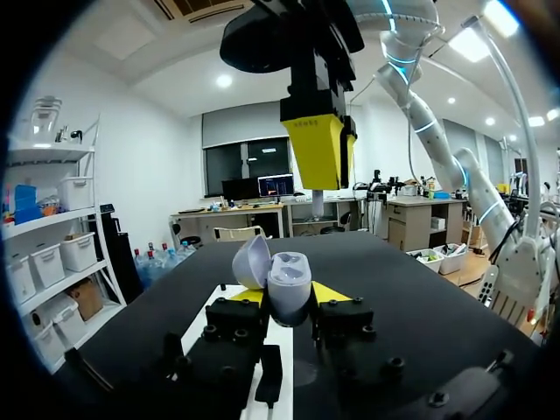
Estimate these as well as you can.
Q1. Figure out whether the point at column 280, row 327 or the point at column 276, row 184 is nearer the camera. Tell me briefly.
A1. The point at column 280, row 327 is the nearer one.

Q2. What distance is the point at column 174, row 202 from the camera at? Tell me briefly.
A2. Roughly 8.0 feet from the viewpoint.

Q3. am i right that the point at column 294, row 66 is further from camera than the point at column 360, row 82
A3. No

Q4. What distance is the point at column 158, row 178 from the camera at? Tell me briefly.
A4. Roughly 6.9 feet from the viewpoint.

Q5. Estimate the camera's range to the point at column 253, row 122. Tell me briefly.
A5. It's about 9.5 feet away.

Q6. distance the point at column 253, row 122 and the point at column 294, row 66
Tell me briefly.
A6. It comes to 10.7 feet.

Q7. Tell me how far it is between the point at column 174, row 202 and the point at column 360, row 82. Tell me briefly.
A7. Roughly 11.1 feet in a straight line.

